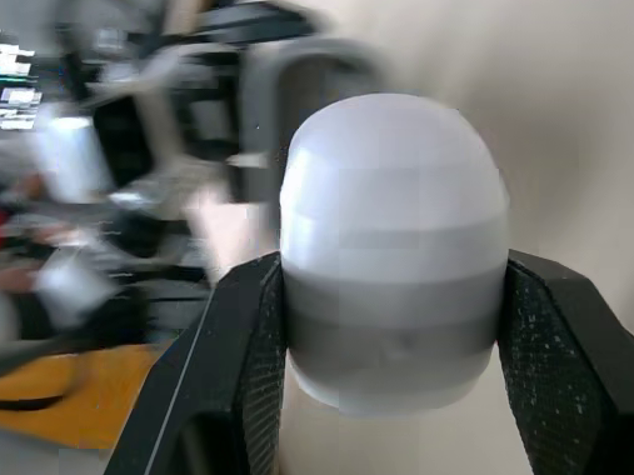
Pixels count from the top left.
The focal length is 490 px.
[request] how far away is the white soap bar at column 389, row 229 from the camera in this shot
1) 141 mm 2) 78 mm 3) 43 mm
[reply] 2)
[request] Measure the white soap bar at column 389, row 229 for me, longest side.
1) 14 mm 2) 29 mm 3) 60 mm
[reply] 3)
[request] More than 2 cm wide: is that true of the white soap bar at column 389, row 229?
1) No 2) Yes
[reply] 2)
